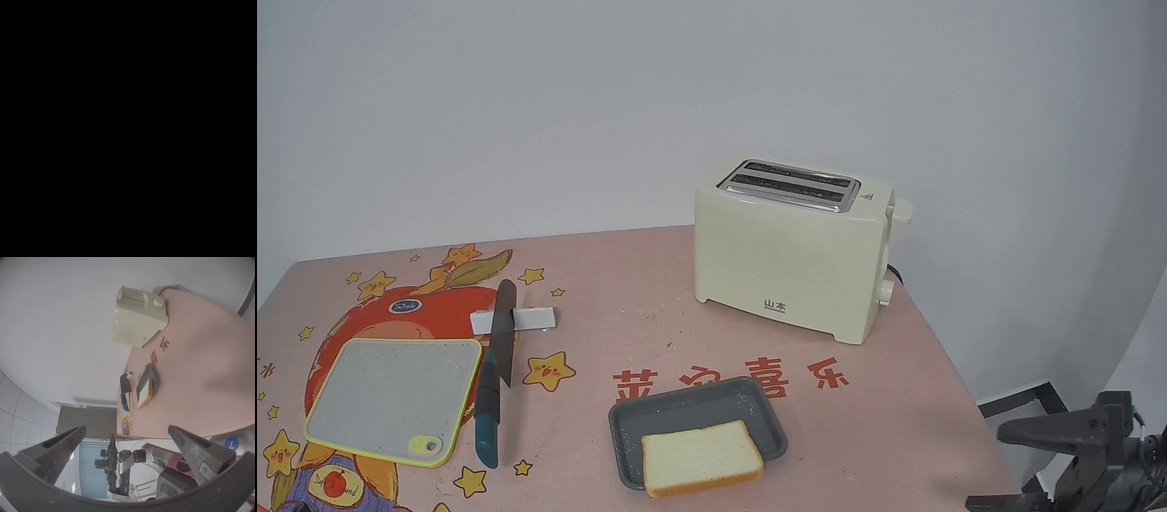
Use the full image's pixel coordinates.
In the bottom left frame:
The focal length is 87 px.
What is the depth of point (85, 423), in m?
1.20
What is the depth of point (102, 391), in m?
1.25
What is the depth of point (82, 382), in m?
1.04
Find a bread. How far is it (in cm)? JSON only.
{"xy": [145, 394], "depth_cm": 29.6}
